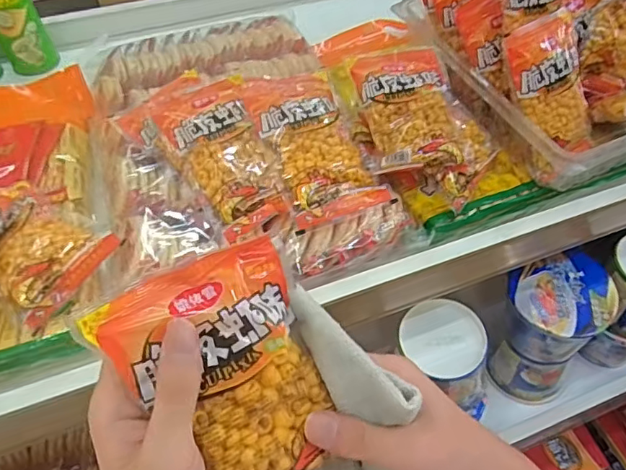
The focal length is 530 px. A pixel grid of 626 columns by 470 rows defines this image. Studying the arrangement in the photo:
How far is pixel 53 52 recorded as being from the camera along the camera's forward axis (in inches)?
34.00

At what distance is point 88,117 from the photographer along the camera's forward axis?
73.3cm

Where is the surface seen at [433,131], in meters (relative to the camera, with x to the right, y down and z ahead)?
(0.129, -0.110, 0.547)

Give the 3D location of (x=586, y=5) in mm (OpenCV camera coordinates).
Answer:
(337, -282, 608)

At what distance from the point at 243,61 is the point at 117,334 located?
0.53 metres

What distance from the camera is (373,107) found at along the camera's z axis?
0.56m

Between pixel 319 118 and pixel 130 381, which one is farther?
pixel 319 118

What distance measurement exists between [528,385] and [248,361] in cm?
58.5

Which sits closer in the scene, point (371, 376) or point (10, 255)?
point (371, 376)

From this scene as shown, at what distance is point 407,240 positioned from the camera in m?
0.54

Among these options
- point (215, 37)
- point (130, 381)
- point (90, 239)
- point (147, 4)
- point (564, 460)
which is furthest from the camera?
point (147, 4)

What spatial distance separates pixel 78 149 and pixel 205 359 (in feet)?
1.61

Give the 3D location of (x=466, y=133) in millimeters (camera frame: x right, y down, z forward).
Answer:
(174, -114, 578)

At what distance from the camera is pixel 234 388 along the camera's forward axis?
0.29 metres

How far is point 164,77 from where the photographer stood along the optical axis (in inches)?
27.90

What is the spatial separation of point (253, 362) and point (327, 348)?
0.04m

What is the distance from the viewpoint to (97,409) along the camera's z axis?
0.28m

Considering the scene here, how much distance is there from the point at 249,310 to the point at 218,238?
25.2 cm

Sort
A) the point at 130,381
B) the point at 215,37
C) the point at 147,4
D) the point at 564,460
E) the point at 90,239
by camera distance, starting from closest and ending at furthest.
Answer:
the point at 130,381
the point at 90,239
the point at 215,37
the point at 564,460
the point at 147,4

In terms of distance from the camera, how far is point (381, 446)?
30.8 centimetres

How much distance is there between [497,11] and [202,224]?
41.1 centimetres

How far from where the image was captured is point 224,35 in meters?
0.76

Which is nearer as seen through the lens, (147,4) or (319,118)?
(319,118)
